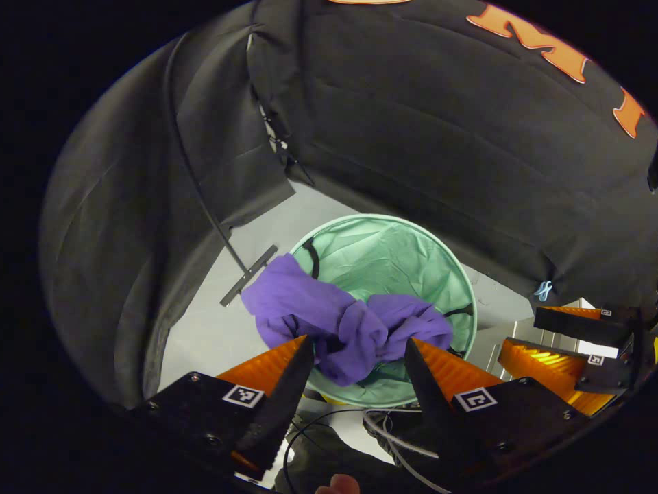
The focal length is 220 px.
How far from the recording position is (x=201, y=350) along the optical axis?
0.650m

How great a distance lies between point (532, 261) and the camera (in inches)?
25.14

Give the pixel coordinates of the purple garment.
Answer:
(338, 319)

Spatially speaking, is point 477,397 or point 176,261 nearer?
point 477,397

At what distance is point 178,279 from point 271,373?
797mm

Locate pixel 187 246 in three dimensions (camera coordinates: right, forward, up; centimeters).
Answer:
(-52.1, 68.0, 0.4)

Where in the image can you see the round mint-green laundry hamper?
(399, 257)

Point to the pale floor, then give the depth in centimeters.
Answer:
[214, 336], 68.4 centimeters

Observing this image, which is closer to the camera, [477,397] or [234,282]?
[477,397]

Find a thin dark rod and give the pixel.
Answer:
(201, 199)

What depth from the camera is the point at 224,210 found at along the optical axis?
732 mm

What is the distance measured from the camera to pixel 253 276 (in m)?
0.770

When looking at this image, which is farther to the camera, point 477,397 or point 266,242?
point 266,242

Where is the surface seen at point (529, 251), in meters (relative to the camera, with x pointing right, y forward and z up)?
(0.812, 0.619, -0.017)

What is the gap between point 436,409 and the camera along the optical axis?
0.225ft

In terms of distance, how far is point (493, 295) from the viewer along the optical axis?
33.45 inches

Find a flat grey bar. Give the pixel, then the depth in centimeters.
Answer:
(249, 276), 76.2 centimeters

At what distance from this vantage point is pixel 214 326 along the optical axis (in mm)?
704

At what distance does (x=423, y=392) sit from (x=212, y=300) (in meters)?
0.849

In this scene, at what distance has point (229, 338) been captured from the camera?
2.241 feet

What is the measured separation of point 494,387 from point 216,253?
92.0 cm

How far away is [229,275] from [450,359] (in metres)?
0.844
